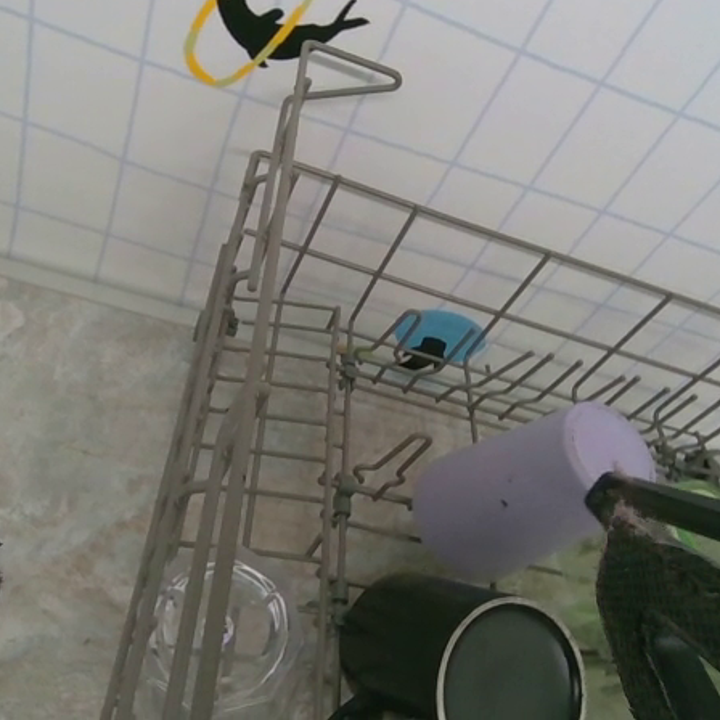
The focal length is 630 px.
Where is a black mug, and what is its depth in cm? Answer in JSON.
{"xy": [433, 648], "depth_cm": 27.7}
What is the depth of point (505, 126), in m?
0.433
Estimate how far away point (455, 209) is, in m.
0.483
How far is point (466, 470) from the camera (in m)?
0.384
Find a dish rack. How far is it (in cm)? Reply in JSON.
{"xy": [294, 457], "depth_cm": 45.5}
